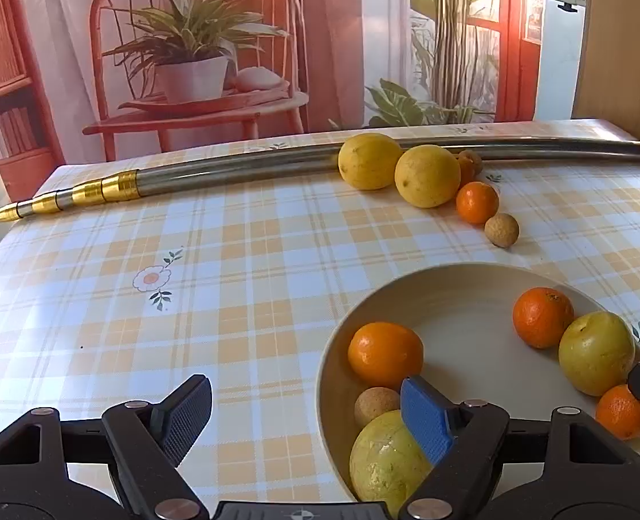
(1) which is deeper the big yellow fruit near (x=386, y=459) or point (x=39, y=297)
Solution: point (x=39, y=297)
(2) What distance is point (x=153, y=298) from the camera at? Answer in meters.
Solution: 0.296
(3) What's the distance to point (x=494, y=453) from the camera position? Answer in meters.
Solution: 0.076
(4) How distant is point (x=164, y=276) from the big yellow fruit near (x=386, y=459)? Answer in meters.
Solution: 0.230
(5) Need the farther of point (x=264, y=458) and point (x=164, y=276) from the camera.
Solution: point (x=164, y=276)
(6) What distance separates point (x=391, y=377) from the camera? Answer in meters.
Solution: 0.207
